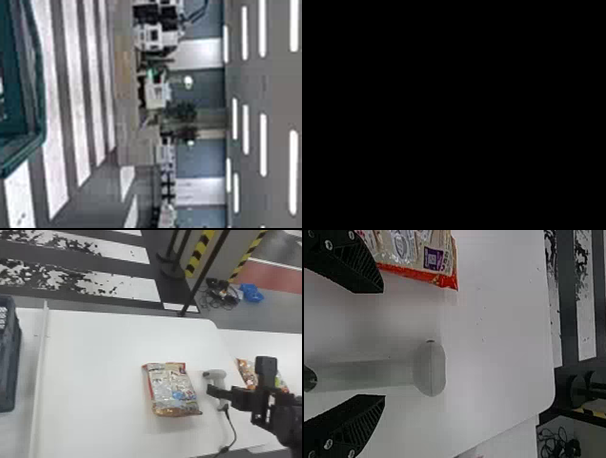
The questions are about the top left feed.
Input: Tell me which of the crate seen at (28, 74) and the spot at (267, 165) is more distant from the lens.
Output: the spot at (267, 165)
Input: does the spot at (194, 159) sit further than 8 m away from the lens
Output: yes
